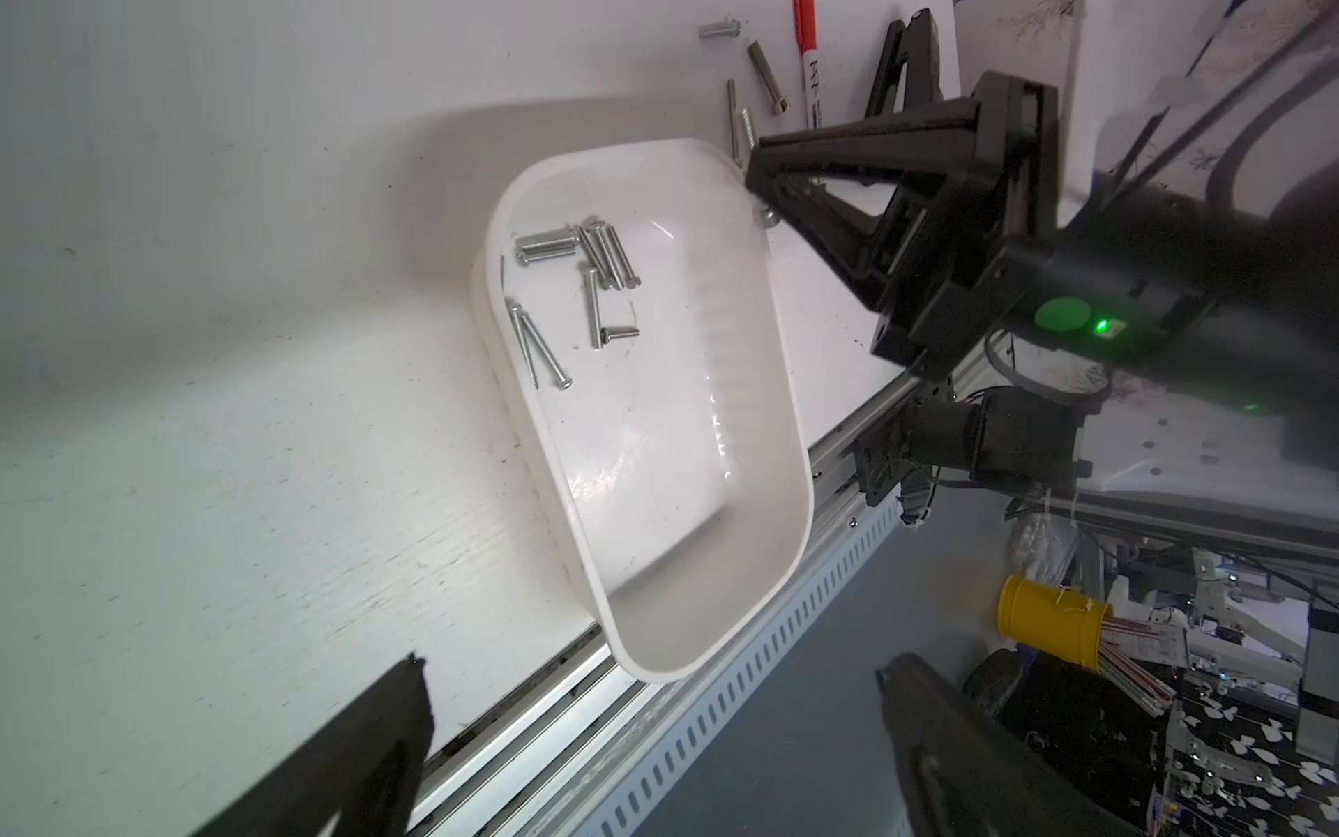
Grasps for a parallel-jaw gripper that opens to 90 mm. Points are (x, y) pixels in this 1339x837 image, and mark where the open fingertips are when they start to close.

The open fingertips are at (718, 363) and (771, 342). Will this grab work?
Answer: Yes

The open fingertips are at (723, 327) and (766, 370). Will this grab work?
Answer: No

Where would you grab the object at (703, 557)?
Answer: [[492, 446], [549, 421]]

